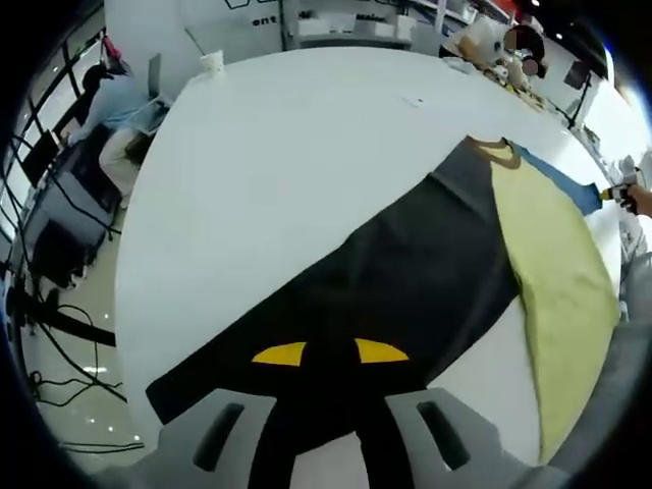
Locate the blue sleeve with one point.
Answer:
(554, 176)

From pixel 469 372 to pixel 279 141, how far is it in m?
0.293

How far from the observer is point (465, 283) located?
0.144m

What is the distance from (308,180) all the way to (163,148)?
271mm

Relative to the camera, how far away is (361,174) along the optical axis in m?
0.201

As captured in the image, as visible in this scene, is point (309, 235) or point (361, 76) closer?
point (309, 235)

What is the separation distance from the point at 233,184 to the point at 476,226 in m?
0.239

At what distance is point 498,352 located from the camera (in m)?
0.119

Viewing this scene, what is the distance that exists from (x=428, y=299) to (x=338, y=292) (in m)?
0.065

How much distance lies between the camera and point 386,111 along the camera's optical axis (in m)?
0.271

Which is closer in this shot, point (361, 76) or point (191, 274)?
point (191, 274)

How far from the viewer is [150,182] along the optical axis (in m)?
0.207

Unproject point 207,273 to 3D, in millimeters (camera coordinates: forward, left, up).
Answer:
(151, 98, -23)

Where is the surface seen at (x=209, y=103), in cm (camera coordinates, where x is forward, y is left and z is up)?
(31.4, 24.2, 28.2)

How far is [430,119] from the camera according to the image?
0.269 m

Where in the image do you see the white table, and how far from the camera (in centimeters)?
[284,152], 21.8 centimeters

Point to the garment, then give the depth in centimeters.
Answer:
(427,275), 14.8 centimeters

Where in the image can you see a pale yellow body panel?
[554,294]

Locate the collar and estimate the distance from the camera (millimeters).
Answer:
[496,150], 243 millimeters

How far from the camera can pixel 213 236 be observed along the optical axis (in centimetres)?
16.7

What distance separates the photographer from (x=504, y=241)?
0.529 ft
